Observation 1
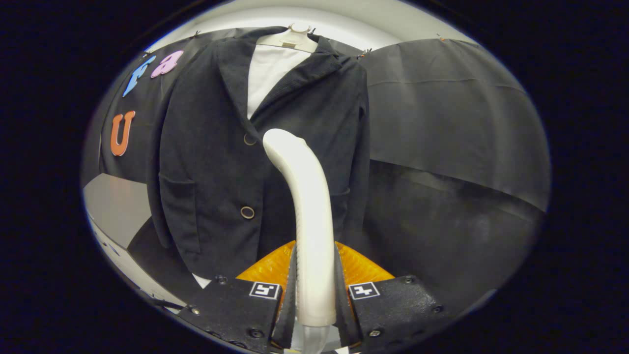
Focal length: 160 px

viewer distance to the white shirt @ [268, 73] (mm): 187
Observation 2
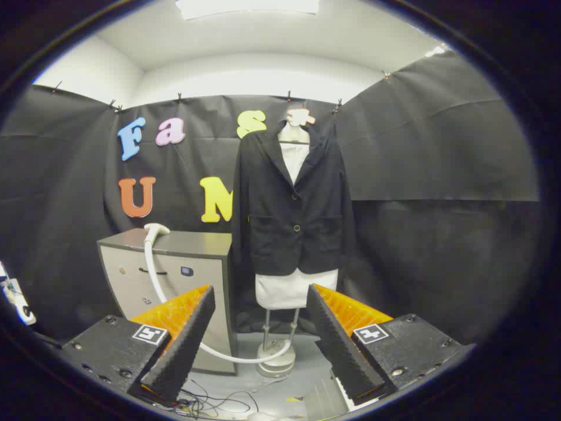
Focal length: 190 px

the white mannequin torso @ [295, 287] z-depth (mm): 651
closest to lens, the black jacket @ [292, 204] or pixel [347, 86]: black jacket @ [292, 204]
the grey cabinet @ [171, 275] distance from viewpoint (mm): 508
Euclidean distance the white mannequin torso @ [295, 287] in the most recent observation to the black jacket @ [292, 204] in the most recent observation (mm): 355
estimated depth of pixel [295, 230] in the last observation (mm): 643
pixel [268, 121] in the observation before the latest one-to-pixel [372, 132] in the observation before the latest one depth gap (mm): 369
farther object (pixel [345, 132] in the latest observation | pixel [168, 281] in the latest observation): pixel [345, 132] in the latest observation
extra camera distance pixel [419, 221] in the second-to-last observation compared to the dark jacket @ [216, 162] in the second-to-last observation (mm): 219
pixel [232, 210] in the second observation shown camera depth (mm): 675
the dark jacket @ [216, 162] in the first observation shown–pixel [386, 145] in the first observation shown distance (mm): 511
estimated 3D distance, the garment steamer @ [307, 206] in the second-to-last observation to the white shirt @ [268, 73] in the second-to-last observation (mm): 240
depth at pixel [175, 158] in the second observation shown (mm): 1020
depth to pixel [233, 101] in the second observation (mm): 1045
